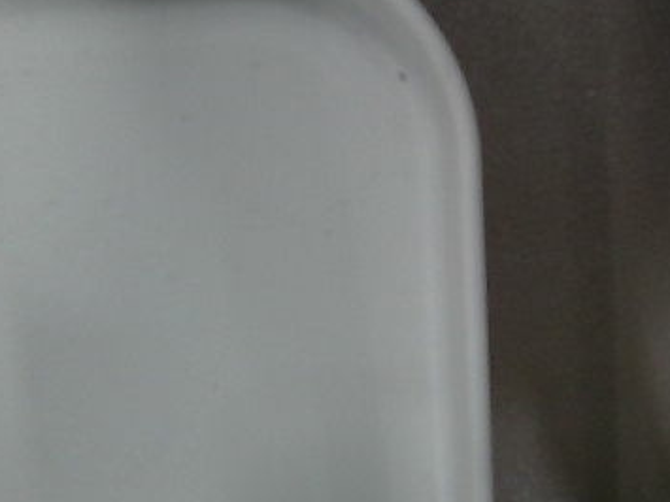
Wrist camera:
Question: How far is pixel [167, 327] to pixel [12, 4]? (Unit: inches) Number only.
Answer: 2.2

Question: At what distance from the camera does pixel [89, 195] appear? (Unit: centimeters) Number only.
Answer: 14.5

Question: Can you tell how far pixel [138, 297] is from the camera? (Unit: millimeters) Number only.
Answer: 147

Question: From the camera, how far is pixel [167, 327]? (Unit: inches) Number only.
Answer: 5.8

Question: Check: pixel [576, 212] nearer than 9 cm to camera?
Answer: no

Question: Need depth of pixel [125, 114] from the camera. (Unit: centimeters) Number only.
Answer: 14.2

